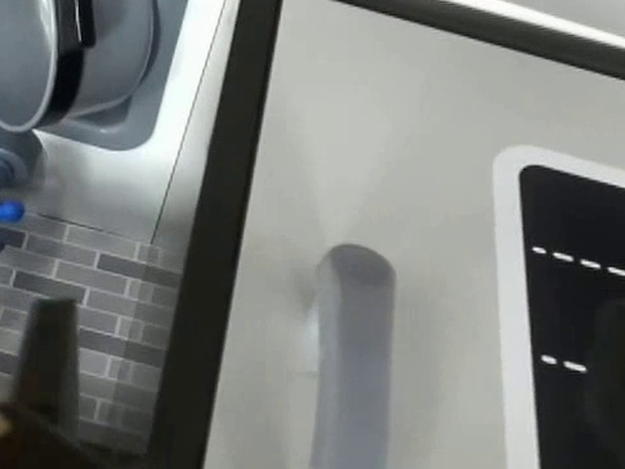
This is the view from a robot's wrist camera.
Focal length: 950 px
Q1. Need to know the nearer one: the point at <419, 126> or the point at <289, 412>.
A1. The point at <289, 412>.

Q2. Out of the point at <148, 77> and the point at <440, 335>, which one is the farther away?
A2. The point at <148, 77>.

Q3. So how far is the point at <419, 126> from the point at <440, 335>?
A3. 3.1 inches.

Q4. What is the true 3D distance from the point at <201, 459> to the point at <530, 460>?
A4. 3.3 inches.

Q5. Given 4 inches, is the point at <530, 460> nearer the camera than that? True or false?
A5. False.

